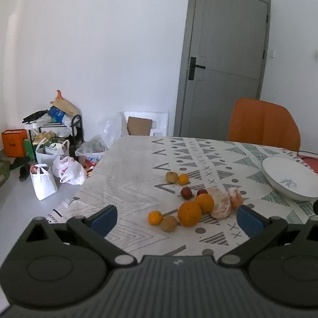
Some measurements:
lens-to-bowl located at (292, 178) distance	47.5 cm
width (the fruit located at (194, 203))	4.1 cm
